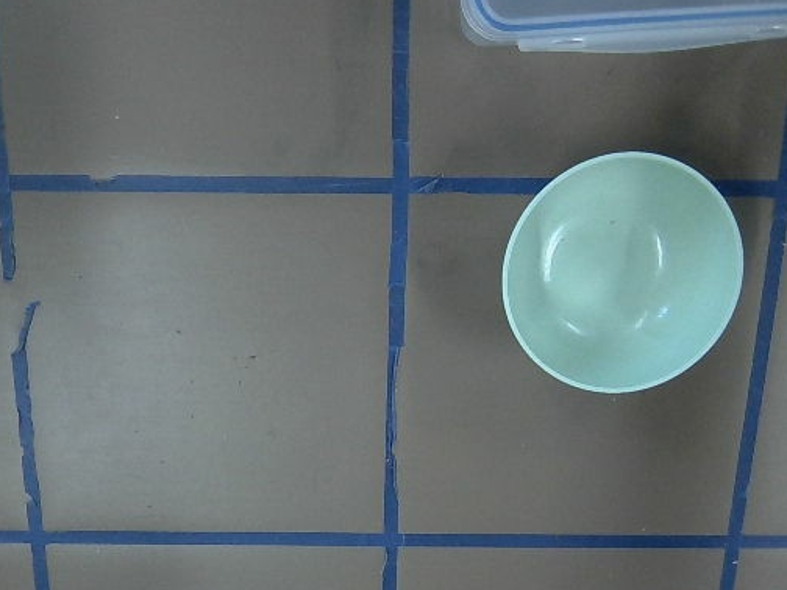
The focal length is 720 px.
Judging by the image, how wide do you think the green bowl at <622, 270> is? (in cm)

13.4 cm

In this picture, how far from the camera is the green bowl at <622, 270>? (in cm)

45.9 cm

